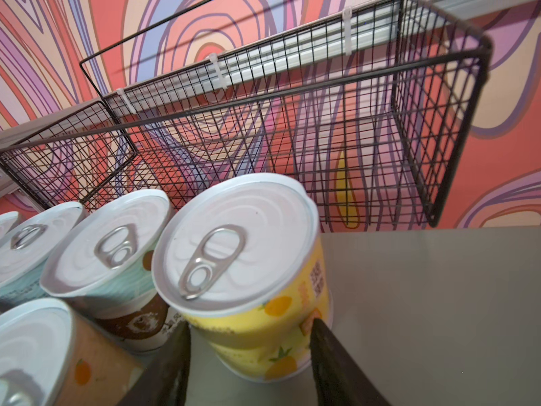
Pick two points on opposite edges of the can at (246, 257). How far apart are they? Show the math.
Real span ≈ 7.5 cm
Opposite edges: (192, 199), (311, 326)
Apparent span = √((311 - 192)² + (326 - 199)²) = 174 px
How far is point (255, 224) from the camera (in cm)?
9.4
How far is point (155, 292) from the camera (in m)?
0.120
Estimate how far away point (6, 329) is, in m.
0.099
